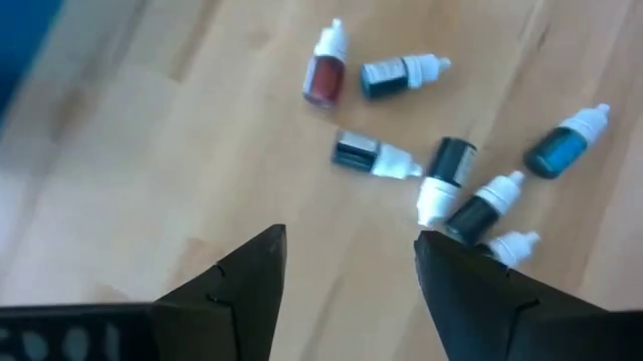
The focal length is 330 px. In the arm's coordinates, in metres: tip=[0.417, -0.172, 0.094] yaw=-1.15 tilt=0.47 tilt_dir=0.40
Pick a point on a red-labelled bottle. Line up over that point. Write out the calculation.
Red-labelled bottle: pixel (327, 64)
Going straight down, the gripper lands at: (341, 233)
Error right in the image ≈ -0.008 m
Error up in the image ≈ 0.091 m
Image right, in the arm's axes = (cos(yaw), sin(yaw)) = (cos(-1.15), sin(-1.15)) = (0.408, -0.913)
Image up, in the arm's axes = (-sin(yaw), cos(yaw)) = (0.913, 0.408)
Move = error right · image right + error up · image up = -0.008 · (0.408, -0.913) + 0.091 · (0.913, 0.408) = (0.080, 0.044) m
New position = tip + move = (0.417, -0.172) + (0.080, 0.044) = (0.497, -0.128) m
Distance to move = √(0.080² + 0.044²) = 0.091 m
Already lined up (within 0.02 m)? 0.091 ≥ 0.02, so no
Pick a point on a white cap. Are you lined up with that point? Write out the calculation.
White cap: pixel (500, 192)
Going straight down, the gripper lands at: (341, 233)
Error right in the image ≈ 0.082 m
Error up in the image ≈ 0.022 m
Image right, in the arm's axes = (cos(yaw), sin(yaw)) = (cos(-1.15), sin(-1.15)) = (0.408, -0.913)
Image up, in the arm's axes = (-sin(yaw), cos(yaw)) = (0.913, 0.408)
Move = error right · image right + error up · image up = 0.082 · (0.408, -0.913) + 0.022 · (0.913, 0.408) = (0.054, -0.066) m
New position = tip + move = (0.417, -0.172) + (0.054, -0.066) = (0.471, -0.238) m
Distance to move = √(0.054² + (-0.066)²) = 0.085 m
Lined up (within 0.02 m)? 0.085 ≥ 0.02, so no
